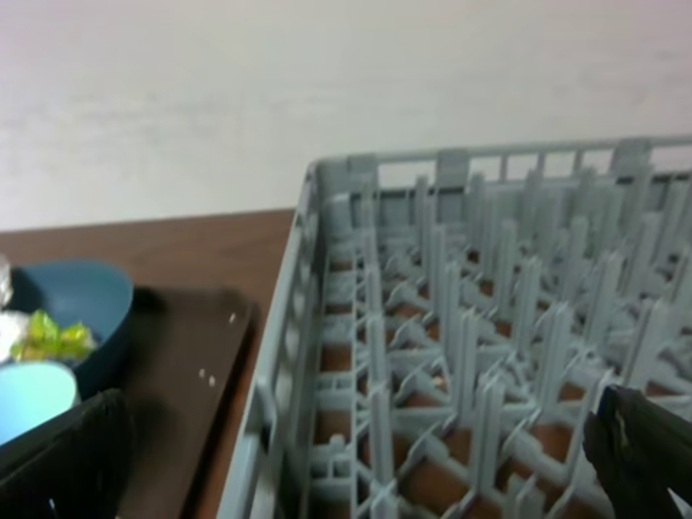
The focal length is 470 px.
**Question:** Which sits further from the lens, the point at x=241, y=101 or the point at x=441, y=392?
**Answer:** The point at x=241, y=101.

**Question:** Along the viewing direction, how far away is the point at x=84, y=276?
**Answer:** Around 17.2 in.

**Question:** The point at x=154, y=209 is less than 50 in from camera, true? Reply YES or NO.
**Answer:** YES.

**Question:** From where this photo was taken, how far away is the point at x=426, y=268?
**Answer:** Around 17.1 in.

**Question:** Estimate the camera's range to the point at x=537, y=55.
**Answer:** Around 21.4 in.

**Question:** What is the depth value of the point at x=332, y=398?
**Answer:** Around 12.6 in.

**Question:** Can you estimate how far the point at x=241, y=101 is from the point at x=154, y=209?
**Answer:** Around 7.5 in.

